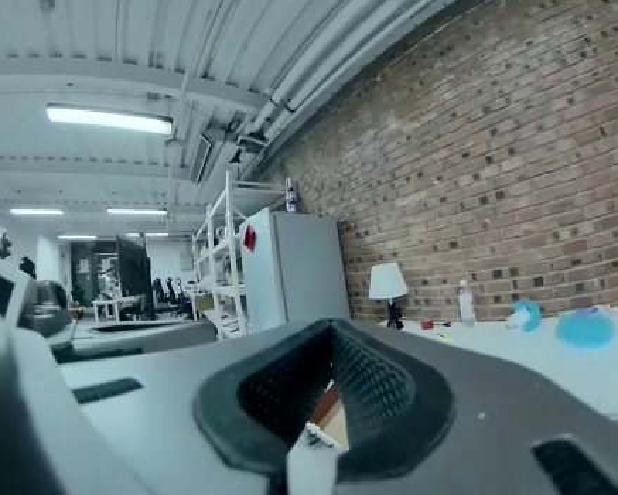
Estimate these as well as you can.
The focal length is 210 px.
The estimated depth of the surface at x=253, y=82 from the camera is 167 cm.
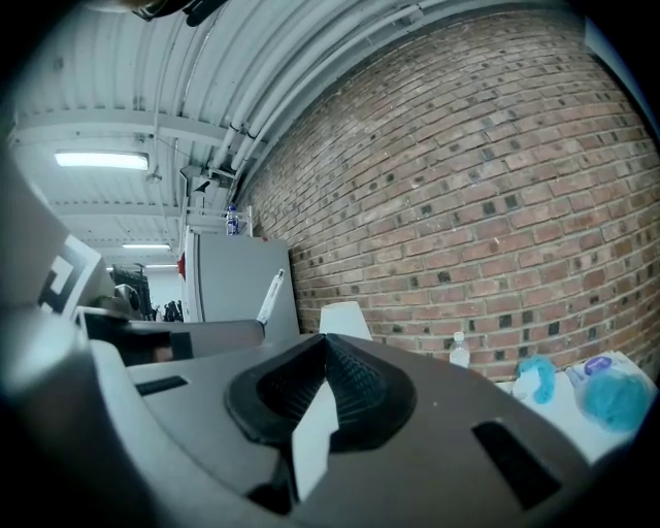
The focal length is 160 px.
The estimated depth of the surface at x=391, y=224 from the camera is 57 cm.
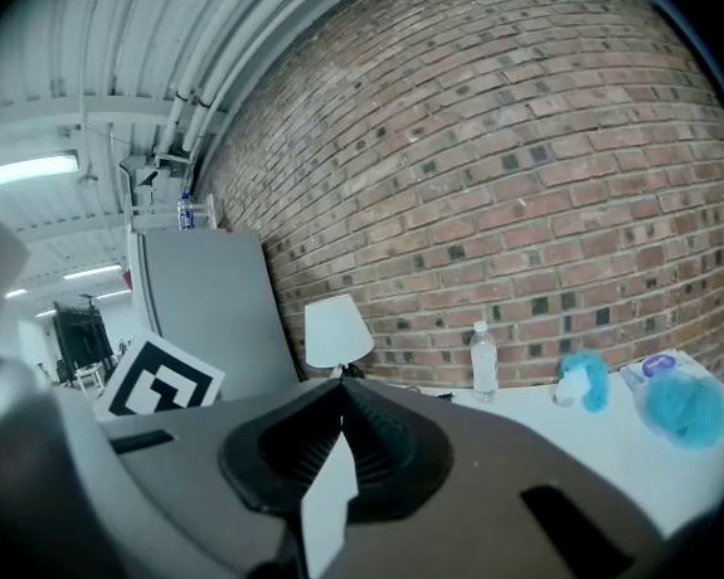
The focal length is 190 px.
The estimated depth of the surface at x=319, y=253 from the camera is 71 cm.
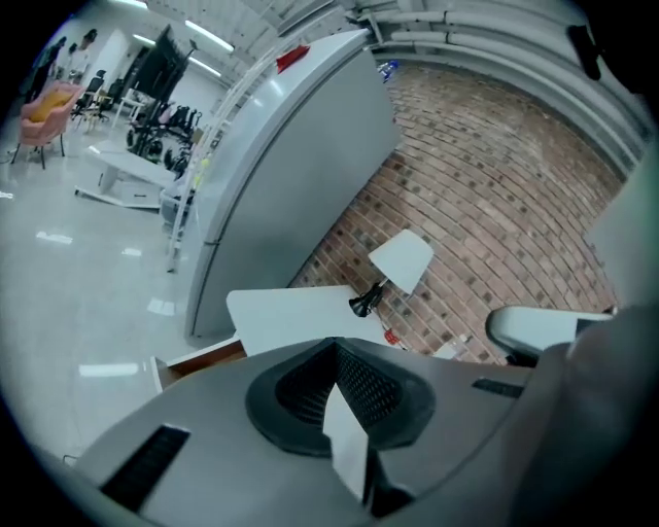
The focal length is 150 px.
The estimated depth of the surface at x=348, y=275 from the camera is 80 cm.
